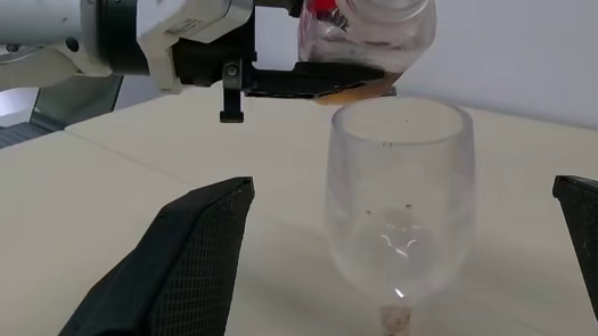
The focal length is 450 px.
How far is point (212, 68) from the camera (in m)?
0.21
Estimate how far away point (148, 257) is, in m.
0.07
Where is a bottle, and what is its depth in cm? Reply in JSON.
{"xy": [368, 15], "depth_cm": 18.6}
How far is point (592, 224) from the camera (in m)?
0.09
